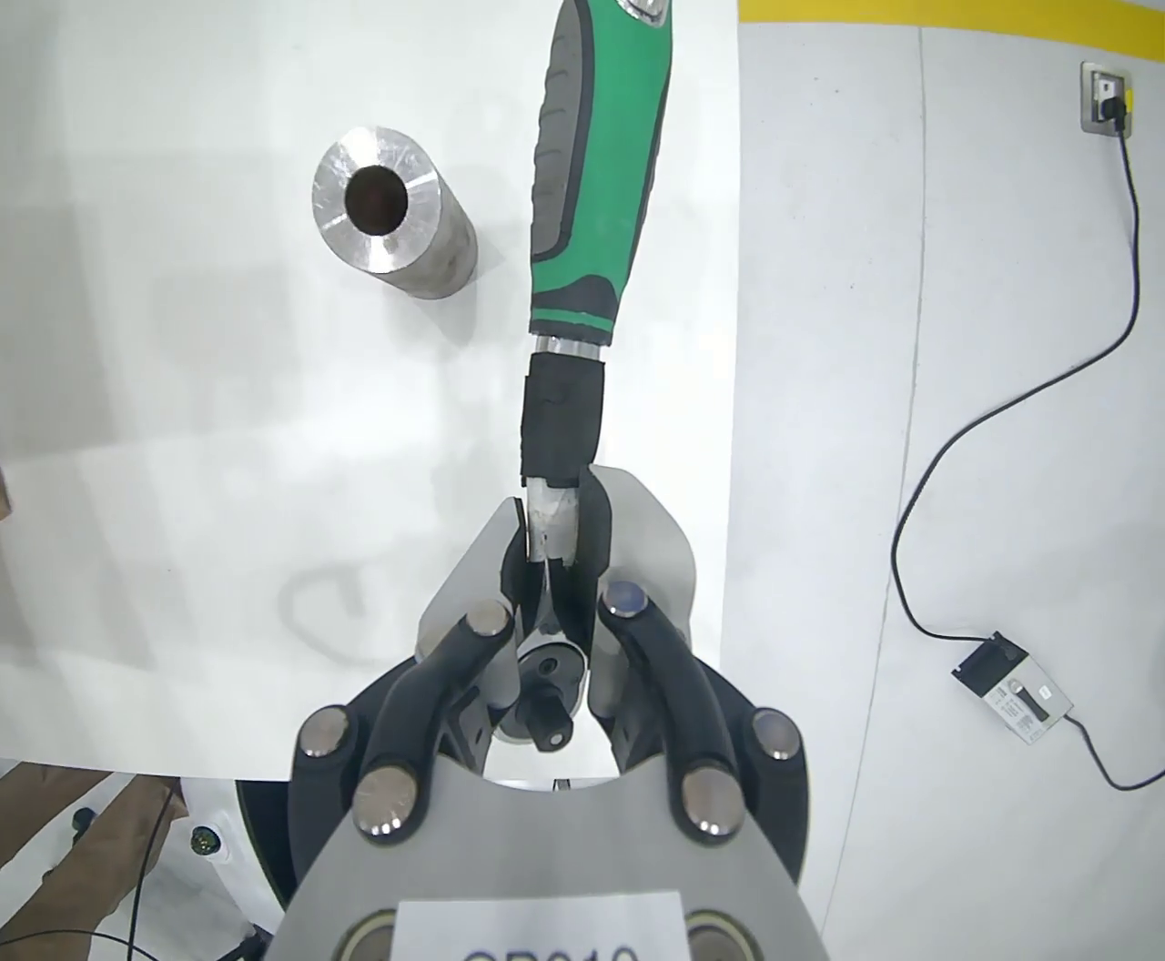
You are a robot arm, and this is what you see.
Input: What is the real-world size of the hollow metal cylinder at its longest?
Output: 5.6 cm
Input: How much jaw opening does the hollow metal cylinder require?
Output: 3.8 cm
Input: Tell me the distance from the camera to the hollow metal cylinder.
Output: 14.2 cm
